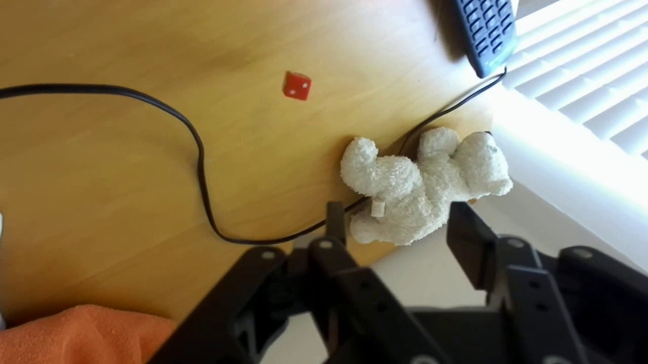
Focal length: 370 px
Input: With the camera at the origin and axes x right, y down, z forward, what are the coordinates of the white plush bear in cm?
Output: (11.0, 0.9, 39.7)
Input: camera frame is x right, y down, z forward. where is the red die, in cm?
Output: (-2.4, -7.8, 30.3)
